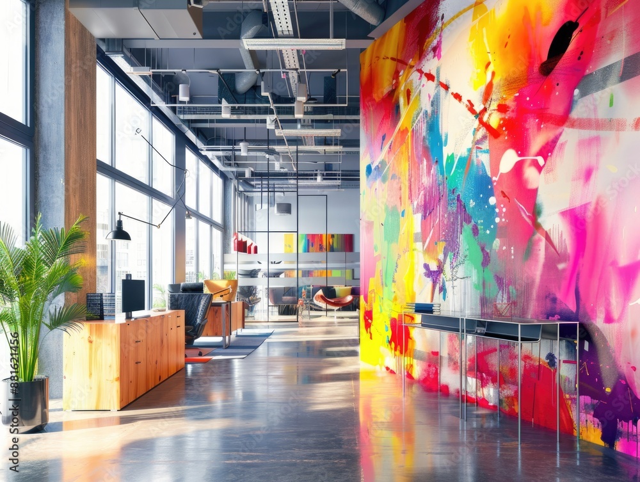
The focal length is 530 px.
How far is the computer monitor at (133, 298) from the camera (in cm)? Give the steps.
Endpoints: (131, 279), (131, 312)
Actual size ≈ 34.3 cm
Size in the image = 312 − 279 = 33 px
Depth = focal length × actual size ÷ size in the image = 530 × 34.3 ÷ 33 = 550.9 cm
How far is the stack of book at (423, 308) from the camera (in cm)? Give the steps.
Endpoints: (405, 307), (440, 308)
Actual size ≈ 32.9 cm
Size in the image = √((440 − 405)² + (308 − 307)²) = 35 px
Depth = focal length × actual size ÷ size in the image = 530 × 32.9 ÷ 35 = 498.2 cm
